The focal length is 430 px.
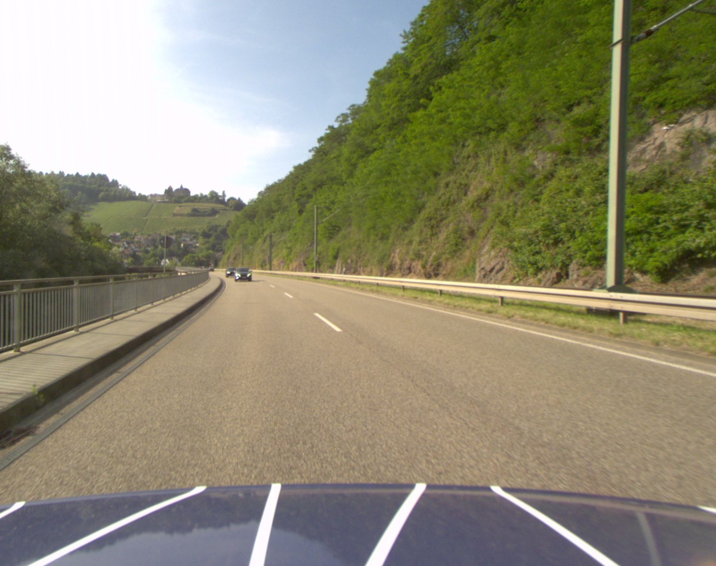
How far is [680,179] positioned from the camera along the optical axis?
59.3ft

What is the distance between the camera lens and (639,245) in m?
18.1

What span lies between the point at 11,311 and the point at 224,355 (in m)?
3.70

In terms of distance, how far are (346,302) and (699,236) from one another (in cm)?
1211

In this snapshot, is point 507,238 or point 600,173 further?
point 507,238

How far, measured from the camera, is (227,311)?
1588 centimetres

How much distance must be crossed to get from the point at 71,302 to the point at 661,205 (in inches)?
758

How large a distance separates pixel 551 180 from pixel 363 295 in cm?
1237

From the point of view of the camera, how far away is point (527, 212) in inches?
966

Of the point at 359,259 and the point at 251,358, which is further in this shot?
the point at 359,259

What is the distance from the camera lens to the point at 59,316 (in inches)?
300

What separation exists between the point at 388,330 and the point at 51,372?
7.60 meters

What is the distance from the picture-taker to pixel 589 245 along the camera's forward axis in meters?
19.9

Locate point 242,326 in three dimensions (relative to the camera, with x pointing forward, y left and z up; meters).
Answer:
(11.93, 3.38, -1.25)

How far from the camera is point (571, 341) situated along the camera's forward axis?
9277 millimetres

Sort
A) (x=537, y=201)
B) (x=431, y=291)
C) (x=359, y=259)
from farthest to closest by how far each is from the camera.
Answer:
(x=359, y=259) > (x=537, y=201) > (x=431, y=291)

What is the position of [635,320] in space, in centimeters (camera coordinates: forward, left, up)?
(845, -462, -63)

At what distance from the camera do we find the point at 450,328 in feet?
38.0

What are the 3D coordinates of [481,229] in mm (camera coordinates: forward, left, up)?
(31611, -8116, 3706)

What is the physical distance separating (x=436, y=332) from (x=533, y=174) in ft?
64.0

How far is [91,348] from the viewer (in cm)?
753

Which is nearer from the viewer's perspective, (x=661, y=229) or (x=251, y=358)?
(x=251, y=358)

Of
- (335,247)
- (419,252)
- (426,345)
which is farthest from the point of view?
(335,247)
